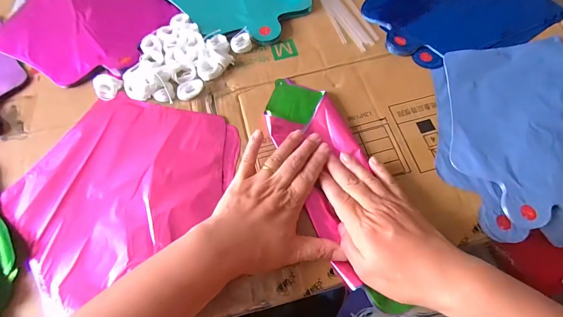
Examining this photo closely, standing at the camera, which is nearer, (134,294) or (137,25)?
(134,294)

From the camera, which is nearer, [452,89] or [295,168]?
[295,168]

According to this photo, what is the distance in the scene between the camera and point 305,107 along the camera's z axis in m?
0.367

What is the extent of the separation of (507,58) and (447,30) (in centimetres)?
8.5

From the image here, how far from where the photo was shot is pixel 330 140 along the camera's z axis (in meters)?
0.342

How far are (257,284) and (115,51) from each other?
358mm

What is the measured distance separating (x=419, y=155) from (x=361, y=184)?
0.092 meters

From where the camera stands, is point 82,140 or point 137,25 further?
point 137,25

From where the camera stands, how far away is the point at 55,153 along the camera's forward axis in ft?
1.180

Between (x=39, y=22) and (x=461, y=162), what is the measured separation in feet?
2.014

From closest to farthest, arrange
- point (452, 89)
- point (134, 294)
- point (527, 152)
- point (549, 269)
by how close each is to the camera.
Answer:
point (134, 294) < point (527, 152) < point (452, 89) < point (549, 269)

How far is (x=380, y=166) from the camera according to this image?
314 millimetres

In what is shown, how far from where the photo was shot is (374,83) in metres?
0.378

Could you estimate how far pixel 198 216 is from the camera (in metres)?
0.321

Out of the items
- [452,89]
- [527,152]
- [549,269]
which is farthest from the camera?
[549,269]

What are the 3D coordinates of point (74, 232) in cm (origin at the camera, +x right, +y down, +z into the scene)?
(-21.1, 7.5, 31.8)

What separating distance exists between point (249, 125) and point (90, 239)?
0.201m

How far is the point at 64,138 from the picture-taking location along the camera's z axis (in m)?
0.370

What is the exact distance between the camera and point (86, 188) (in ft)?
1.109

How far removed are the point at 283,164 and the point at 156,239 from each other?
0.481ft

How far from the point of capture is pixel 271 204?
0.290 meters

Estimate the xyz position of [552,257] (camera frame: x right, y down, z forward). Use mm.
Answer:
(499, 181, 540)

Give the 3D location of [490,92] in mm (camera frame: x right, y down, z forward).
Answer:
(258, -82, 360)
